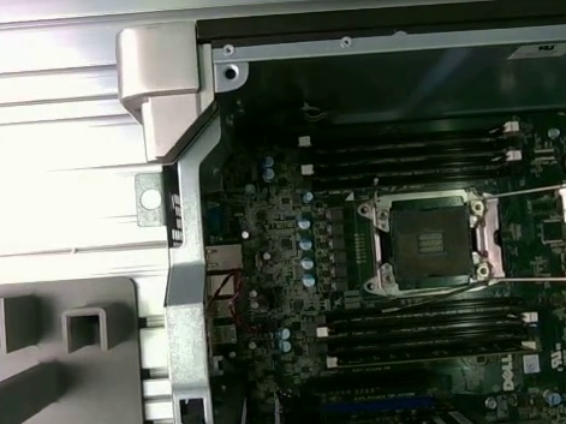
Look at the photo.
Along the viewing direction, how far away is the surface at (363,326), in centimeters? ~34.1 cm
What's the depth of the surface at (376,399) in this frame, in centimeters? ~33.9 cm
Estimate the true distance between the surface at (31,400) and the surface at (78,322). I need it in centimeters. ~6.0 cm
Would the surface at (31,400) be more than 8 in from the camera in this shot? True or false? true
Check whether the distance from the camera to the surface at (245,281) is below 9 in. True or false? false
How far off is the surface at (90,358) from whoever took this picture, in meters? ~0.350 m
